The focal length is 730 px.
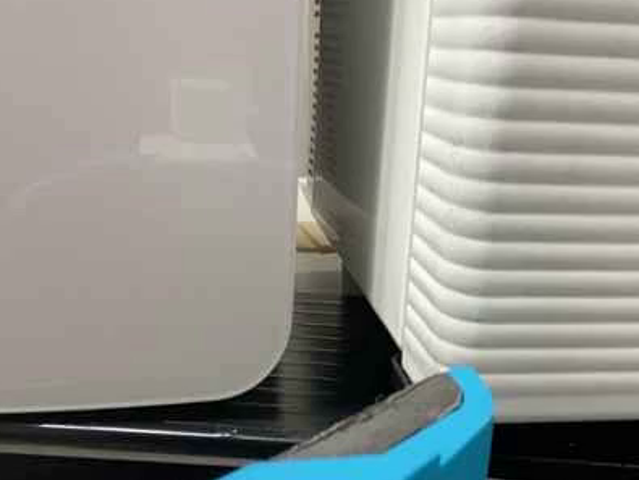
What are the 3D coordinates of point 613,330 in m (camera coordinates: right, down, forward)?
(0.083, 0.025, 0.201)

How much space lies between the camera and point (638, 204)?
192 millimetres

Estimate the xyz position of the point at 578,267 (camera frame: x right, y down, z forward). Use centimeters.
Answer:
(7.1, 0.7, 19.6)

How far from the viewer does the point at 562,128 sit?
0.18 metres

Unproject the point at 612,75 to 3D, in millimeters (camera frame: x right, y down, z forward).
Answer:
(73, -41, 182)

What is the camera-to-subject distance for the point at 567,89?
7.21 inches

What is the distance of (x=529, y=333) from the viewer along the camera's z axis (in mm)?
200

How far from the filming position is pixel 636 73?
182 mm

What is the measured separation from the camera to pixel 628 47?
18.1 centimetres

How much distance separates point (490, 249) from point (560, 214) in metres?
0.02

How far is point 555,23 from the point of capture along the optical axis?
178 mm

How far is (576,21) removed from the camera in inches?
7.09

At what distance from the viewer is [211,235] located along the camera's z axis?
232 mm
